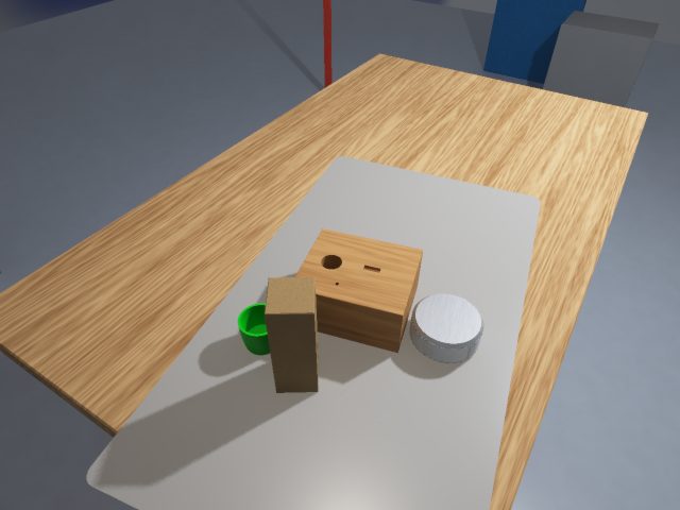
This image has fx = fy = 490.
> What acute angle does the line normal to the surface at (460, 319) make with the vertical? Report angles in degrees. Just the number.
0
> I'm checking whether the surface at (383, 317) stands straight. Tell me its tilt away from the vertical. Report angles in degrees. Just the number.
1
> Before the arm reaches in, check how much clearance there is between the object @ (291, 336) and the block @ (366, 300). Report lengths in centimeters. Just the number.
3.4
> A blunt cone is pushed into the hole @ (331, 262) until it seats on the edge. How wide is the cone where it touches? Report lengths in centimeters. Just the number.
2.6
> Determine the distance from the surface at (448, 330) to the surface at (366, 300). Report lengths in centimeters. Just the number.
10.3
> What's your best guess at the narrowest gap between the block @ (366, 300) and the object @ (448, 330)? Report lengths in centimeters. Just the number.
0.5
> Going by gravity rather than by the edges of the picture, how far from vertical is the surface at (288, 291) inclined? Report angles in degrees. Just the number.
90
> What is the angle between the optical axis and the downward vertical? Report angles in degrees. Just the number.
48
